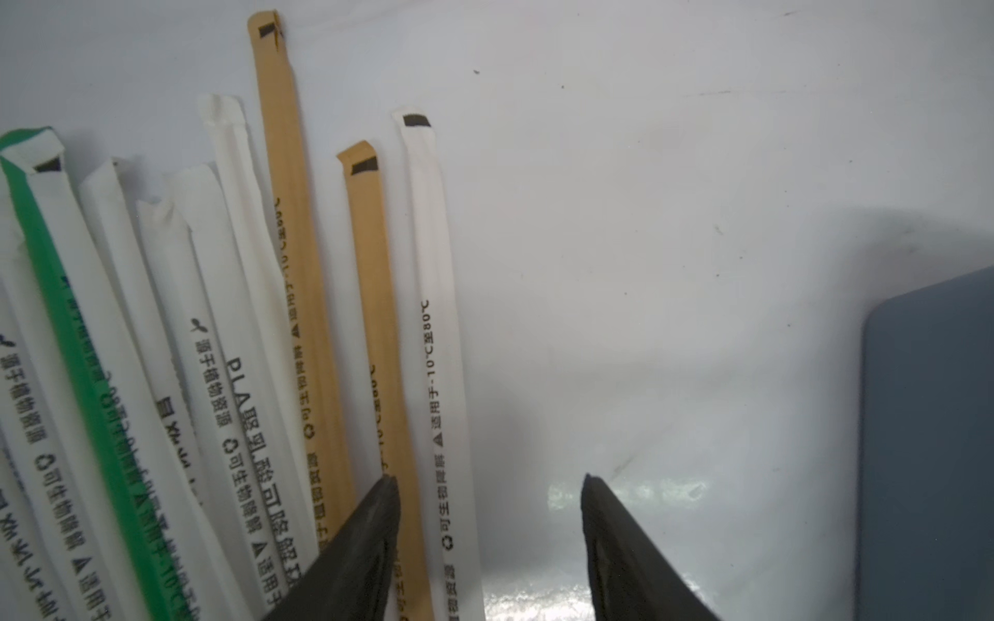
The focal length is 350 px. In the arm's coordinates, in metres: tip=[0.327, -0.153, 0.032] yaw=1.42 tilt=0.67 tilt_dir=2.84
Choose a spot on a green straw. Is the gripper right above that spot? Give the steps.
Green straw: at (94, 393)
Where the gripper would land: (485, 478)
Gap right in the image ≈ -0.117 m
Gap up in the image ≈ 0.026 m
Image right, in the arm's axes = (cos(yaw), sin(yaw)) = (cos(1.42), sin(1.42)) = (0.150, 0.989)
Image up, in the arm's axes = (-sin(yaw), cos(yaw)) = (-0.989, 0.150)
Move = gap right · image right + gap up · image up = -0.117 · (0.150, 0.989) + 0.026 · (-0.989, 0.150) = (-0.043, -0.112) m
Target = tip + move = (0.327, -0.153) + (-0.043, -0.112) = (0.284, -0.265) m
Length of the move = √((-0.043)² + (-0.112)²) = 0.120 m
Lined up (within 0.02 m)? 0.120 ≥ 0.02, so no
